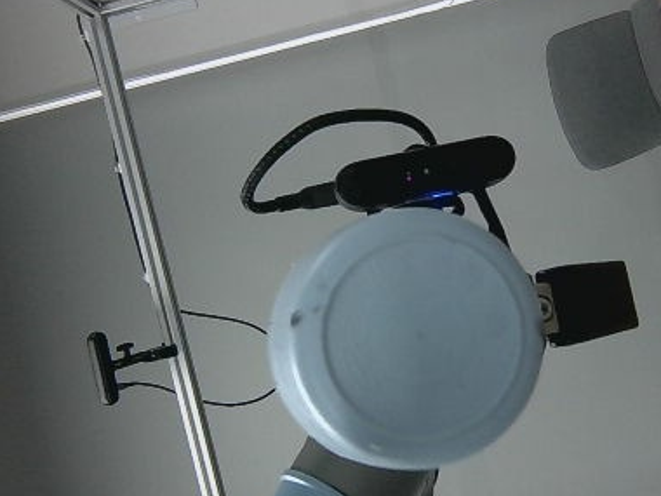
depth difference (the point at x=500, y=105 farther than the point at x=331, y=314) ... 2.05 m
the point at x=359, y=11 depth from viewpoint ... 2.39 m
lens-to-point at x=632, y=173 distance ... 2.23 m
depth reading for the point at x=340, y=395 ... 0.26 m
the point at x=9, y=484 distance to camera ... 2.62 m
